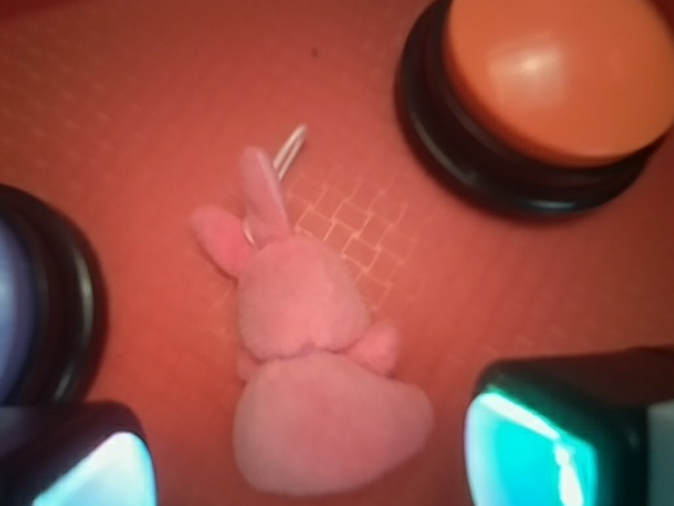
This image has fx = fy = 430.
Distance of the surface at [577, 231] relative to the surface at [442, 282]? Answer: 5.0 cm
Give me the depth of the surface at [442, 282]. Answer: 13.6 cm
Tell me the distance between the camera and the surface at [384, 34]. Answer: 15.5 cm
please estimate depth for the surface at [57, 270] Answer: 11.2 cm
For the log: distance between the surface at [184, 303] and the surface at [57, 270]? Answer: 3.6 cm
Camera-wise, the surface at [577, 231] or the surface at [127, 370], which is closer? Answer: the surface at [127, 370]
Depth check: which is nearer the camera, the surface at [184, 303] or the surface at [277, 430]? Answer: the surface at [277, 430]
If you measured straight from the surface at [277, 430] to the surface at [384, 34] with a ruler, what would you get? Answer: 13.5 cm
